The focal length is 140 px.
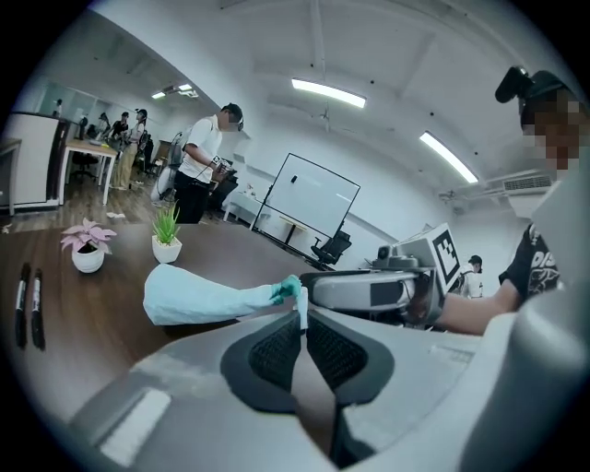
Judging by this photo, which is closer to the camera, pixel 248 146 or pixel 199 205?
pixel 199 205

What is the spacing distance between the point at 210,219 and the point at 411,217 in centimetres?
436.2

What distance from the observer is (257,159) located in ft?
9.994

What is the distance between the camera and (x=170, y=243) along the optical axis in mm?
226

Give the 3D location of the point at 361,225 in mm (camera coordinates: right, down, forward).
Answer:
(1368, -315, 2913)

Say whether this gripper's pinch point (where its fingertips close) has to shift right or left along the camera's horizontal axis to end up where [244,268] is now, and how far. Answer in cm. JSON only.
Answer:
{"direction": "left", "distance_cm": 17.0}

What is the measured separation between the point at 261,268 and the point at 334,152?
3212mm

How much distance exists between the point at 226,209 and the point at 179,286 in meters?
3.482

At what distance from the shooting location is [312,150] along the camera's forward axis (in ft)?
9.260

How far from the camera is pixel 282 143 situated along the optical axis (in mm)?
2894

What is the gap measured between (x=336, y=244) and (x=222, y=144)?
396.1 cm

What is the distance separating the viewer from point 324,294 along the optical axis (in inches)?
3.97

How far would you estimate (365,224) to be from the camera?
2.894 metres

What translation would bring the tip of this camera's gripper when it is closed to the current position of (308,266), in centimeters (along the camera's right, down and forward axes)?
(3.4, 8.2, 56.5)

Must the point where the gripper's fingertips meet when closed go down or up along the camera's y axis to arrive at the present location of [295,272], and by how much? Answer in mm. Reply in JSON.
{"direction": "down", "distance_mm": 77}

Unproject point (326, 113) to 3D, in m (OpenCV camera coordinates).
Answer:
(0.515, -2.418, 2.098)

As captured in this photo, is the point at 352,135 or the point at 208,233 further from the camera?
the point at 352,135

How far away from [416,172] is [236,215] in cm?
453.7

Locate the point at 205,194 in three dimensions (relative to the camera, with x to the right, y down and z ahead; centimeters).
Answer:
(-97.5, -47.0, 123.0)

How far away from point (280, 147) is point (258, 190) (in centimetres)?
114.9

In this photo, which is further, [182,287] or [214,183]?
[214,183]

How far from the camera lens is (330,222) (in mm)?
1986

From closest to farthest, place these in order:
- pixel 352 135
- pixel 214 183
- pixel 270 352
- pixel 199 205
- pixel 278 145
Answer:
pixel 270 352
pixel 199 205
pixel 352 135
pixel 278 145
pixel 214 183

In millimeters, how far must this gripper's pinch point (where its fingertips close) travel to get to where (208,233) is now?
500

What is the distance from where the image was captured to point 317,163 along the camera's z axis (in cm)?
285.0

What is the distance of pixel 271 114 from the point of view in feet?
9.260

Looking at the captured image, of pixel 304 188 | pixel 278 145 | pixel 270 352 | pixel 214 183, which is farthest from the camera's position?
pixel 214 183
